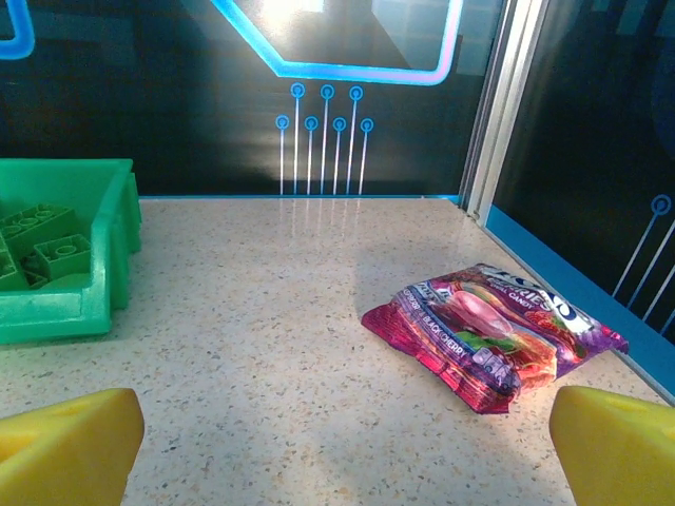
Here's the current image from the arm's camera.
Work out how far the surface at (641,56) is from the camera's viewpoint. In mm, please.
approx. 365 millimeters

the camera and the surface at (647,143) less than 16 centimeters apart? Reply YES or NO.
NO

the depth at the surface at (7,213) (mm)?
approx. 356 millimeters

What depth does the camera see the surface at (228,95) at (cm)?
approx. 49.0 centimeters

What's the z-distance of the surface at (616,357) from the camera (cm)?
approx. 30.6 centimeters

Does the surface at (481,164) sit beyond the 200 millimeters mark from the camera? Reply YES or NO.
YES

